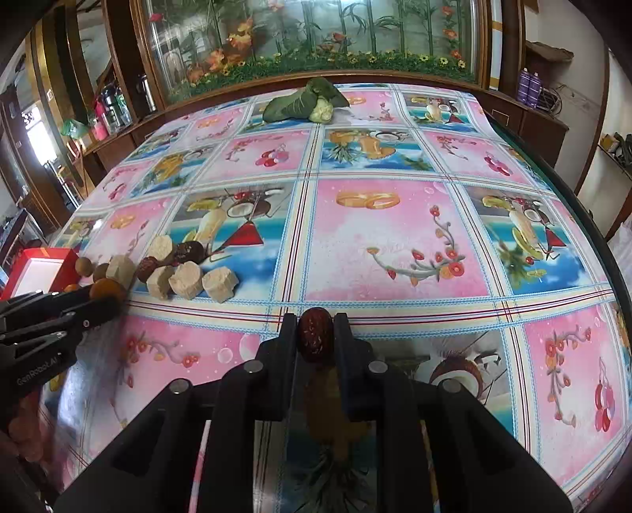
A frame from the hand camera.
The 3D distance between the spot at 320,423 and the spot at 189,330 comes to 10 cm.
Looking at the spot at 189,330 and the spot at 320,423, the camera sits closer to the spot at 320,423.
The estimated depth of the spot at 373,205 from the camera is 19 cm.
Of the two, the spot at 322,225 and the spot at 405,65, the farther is the spot at 405,65.
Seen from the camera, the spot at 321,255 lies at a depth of 16 cm.
